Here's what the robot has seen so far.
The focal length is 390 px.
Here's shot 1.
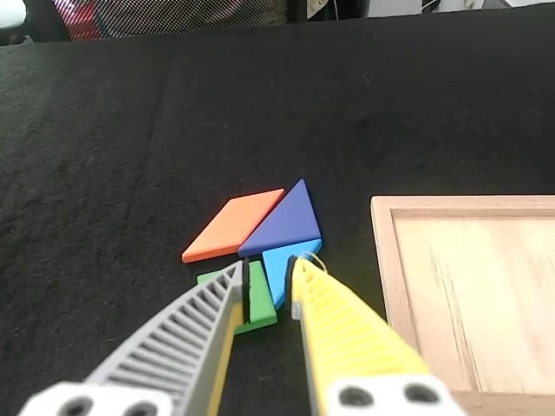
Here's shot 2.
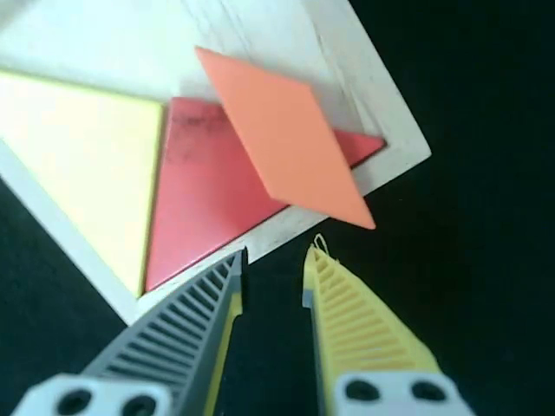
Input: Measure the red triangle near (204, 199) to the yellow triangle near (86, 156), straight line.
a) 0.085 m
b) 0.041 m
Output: b
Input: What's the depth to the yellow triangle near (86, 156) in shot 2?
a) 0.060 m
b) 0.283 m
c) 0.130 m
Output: c
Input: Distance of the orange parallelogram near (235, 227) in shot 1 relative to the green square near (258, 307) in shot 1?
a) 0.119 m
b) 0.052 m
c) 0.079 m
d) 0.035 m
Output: b
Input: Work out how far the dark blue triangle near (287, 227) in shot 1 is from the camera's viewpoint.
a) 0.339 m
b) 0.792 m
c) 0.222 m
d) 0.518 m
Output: c
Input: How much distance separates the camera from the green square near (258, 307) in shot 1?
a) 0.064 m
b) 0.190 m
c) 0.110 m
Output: b
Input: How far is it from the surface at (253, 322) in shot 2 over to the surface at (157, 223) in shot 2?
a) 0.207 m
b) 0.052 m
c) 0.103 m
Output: b
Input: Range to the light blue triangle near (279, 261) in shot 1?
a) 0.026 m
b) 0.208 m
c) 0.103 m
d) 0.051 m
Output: b
